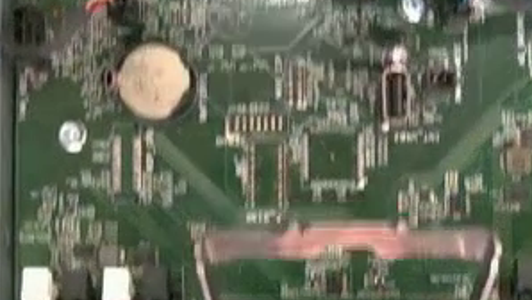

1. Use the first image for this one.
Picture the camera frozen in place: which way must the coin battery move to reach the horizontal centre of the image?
right
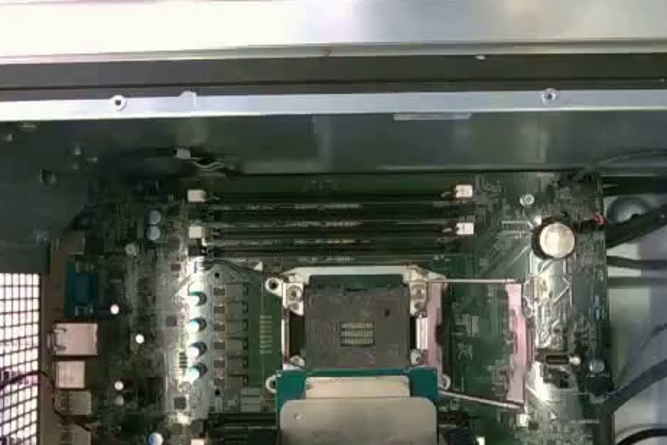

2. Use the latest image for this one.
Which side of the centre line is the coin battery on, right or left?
right
